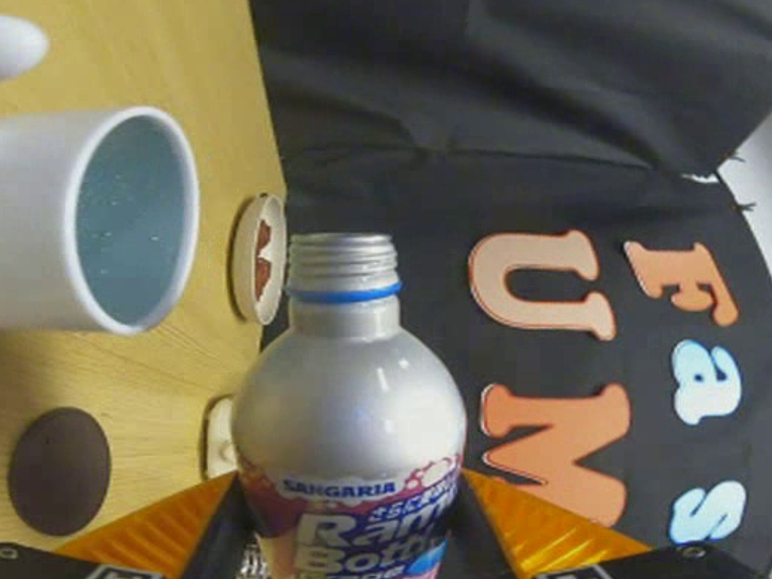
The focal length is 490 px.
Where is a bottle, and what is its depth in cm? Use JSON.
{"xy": [349, 406], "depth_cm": 10.5}
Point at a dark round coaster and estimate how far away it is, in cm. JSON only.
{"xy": [60, 458], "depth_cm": 21.7}
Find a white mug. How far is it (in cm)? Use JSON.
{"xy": [12, 227], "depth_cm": 6.4}
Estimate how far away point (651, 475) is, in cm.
72.6
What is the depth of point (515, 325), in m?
0.87
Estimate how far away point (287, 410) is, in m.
0.11
